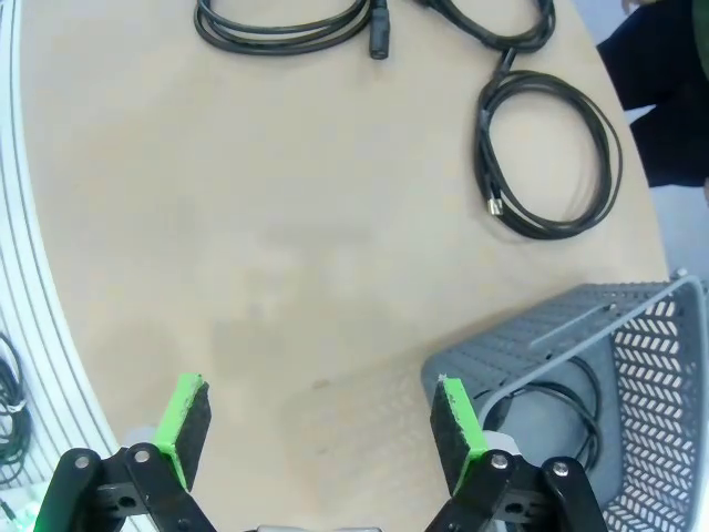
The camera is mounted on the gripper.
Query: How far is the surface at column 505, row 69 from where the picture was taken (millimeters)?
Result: 312 millimeters
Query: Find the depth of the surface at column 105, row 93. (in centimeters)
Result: 27.5 centimeters
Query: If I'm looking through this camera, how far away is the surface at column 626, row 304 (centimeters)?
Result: 23.7 centimeters
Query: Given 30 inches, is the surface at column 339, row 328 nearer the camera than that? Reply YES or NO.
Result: YES
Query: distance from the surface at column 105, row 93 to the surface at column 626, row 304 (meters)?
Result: 0.444 meters
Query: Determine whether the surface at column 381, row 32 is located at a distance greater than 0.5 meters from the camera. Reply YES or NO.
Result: NO
